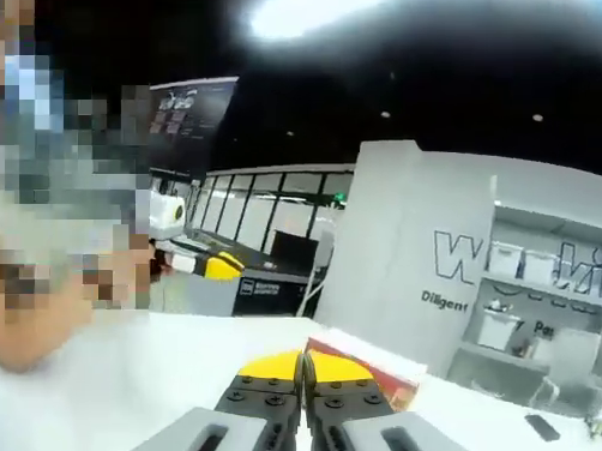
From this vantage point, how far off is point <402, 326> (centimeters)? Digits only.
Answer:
238.9
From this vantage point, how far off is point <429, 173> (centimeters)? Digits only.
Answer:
258.5
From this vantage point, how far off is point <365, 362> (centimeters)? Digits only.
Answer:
40.9
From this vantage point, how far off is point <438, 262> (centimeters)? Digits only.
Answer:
231.8
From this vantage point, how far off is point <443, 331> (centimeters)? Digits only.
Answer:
207.8
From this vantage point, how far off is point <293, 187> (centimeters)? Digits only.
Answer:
473.9
